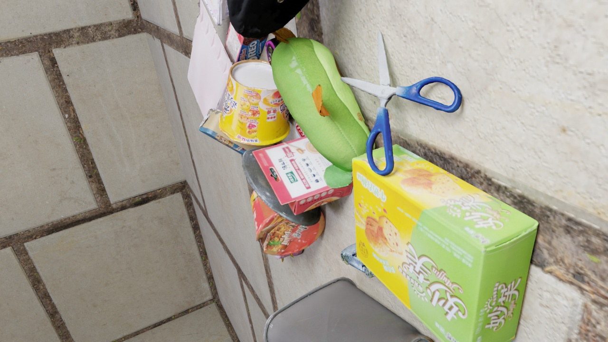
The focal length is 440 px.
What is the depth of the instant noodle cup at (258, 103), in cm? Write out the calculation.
Opposite edges: (254, 59), (254, 145)
Physical span across the line of sight ≈ 15.7 cm
Apparent span = 145 - 59 = 86 px
Distance from the camera = focal length · physical span / apparent span = 440 · 15.7 / 86 = 80.3 cm
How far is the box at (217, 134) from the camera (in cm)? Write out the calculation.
Opposite edges: (208, 111), (263, 147)
Physical span across the line of sight ≈ 14.0 cm
Apparent span = √((263 - 208)² + (147 - 111)²) = 66 px
Distance from the camera = focal length · physical span / apparent span = 440 · 14.0 / 66 = 93.3 cm
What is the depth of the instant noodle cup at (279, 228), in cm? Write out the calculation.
Opposite edges: (250, 200), (325, 225)
Physical span across the line of sight ≈ 15.7 cm
Apparent span = √((325 - 250)² + (225 - 200)²) = 79 px
Distance from the camera = focal length · physical span / apparent span = 440 · 15.7 / 79 = 87.4 cm
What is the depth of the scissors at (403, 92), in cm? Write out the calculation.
Opposite edges: (447, 79), (372, 170)
Physical span across the line of sight ≈ 12.9 cm
Apparent span = √((447 - 372)² + (170 - 79)²) = 118 px
Distance from the camera = focal length · physical span / apparent span = 440 · 12.9 / 118 = 48.1 cm
